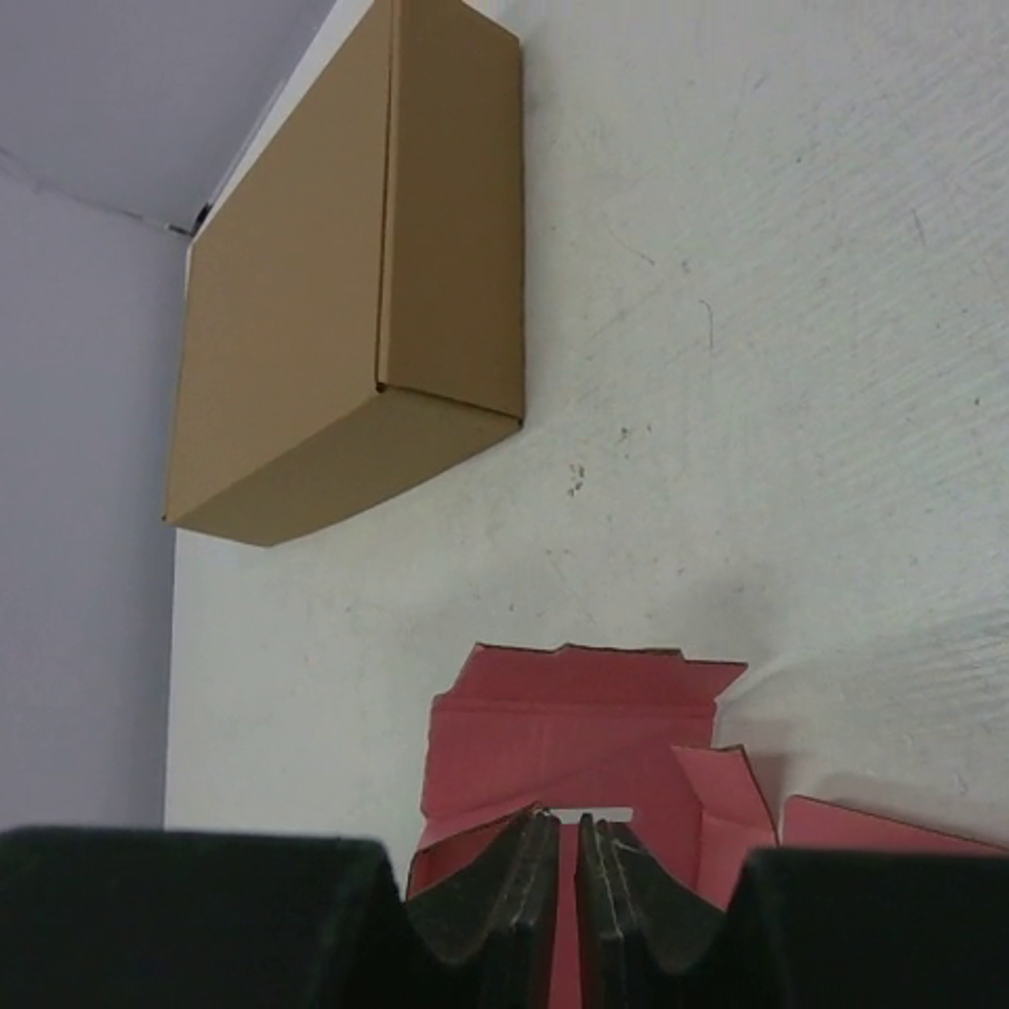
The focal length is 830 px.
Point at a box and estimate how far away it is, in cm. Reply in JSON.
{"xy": [354, 362], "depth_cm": 29.0}
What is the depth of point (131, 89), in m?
0.68
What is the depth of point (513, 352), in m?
0.30
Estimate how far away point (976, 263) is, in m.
0.18
